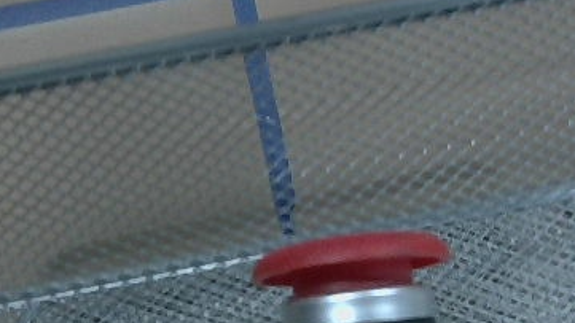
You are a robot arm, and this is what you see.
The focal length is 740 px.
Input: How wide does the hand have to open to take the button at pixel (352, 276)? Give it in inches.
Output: 0.5 inches, roughly.
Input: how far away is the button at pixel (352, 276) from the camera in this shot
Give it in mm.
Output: That's 158 millimetres.
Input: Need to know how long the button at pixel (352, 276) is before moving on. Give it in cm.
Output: around 4.4 centimetres
